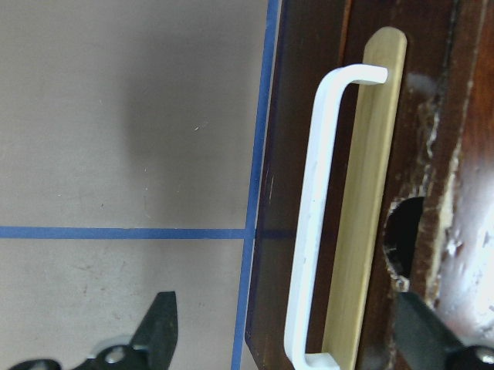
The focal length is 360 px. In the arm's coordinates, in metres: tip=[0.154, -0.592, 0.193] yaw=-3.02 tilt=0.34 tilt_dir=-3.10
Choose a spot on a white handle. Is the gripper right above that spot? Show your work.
White handle: pixel (332, 88)
Spot straight below the gripper: (203, 183)
Error right in the picture ≈ 0.032 m
Error up in the picture ≈ 0.079 m
Picture right, in the arm's axes = (cos(yaw), sin(yaw)) = (cos(-3.02), sin(-3.02)) = (-0.993, -0.121)
Picture up, in the arm's axes = (-sin(yaw), cos(yaw)) = (0.121, -0.993)
Move = error right × picture right + error up × picture up = 0.032 × (-0.993, -0.121) + 0.079 × (0.121, -0.993) = (-0.022, -0.082) m
New position = tip + move = (0.154, -0.592) + (-0.022, -0.082) = (0.132, -0.674) m
Distance to move = √((-0.022)² + (-0.082)²) = 0.085 m
Lined up (within 0.02 m)? 0.085 ≥ 0.02, so no
